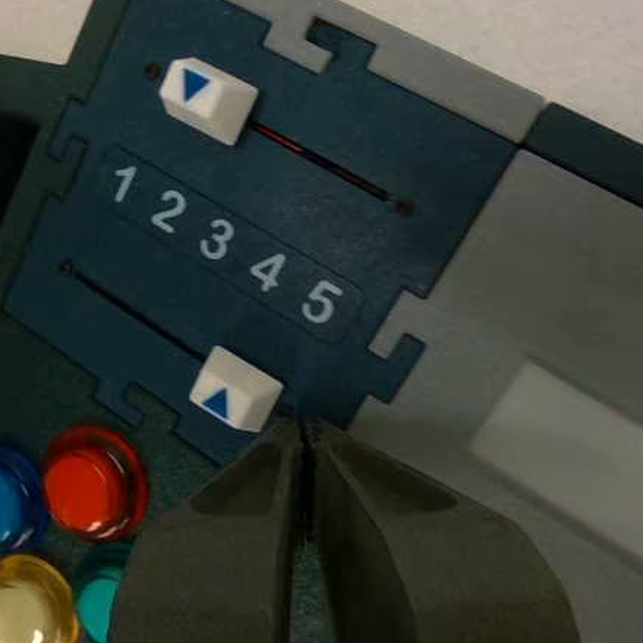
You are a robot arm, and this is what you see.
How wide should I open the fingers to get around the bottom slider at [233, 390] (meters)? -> 0.019 meters
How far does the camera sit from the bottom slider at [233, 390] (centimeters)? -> 13.9 centimeters
